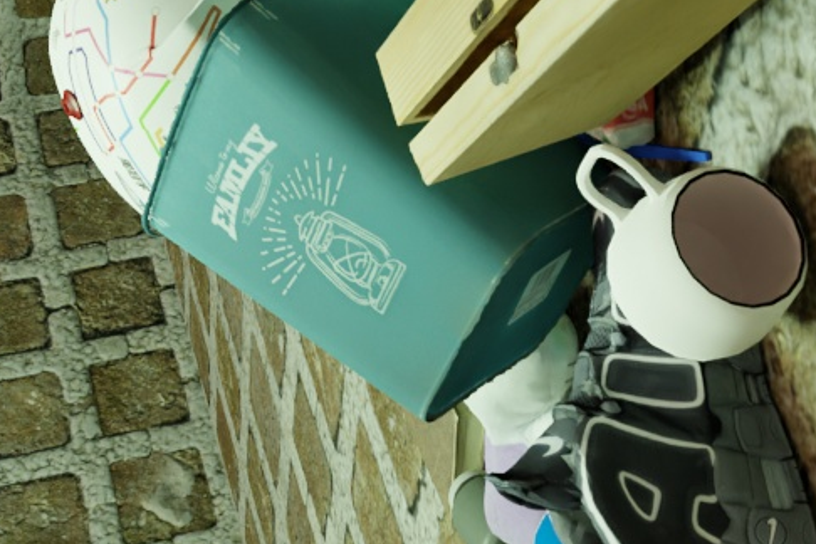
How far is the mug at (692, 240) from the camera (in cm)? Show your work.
Edges: (604, 253), (807, 253)
True span ≈ 9.9 cm
Apparent span = 807 − 604 = 203 px
Focal length ≈ 1540 px
Depth = focal length × true span / apparent span = 1540 × 9.9 / 203 = 75.1 cm
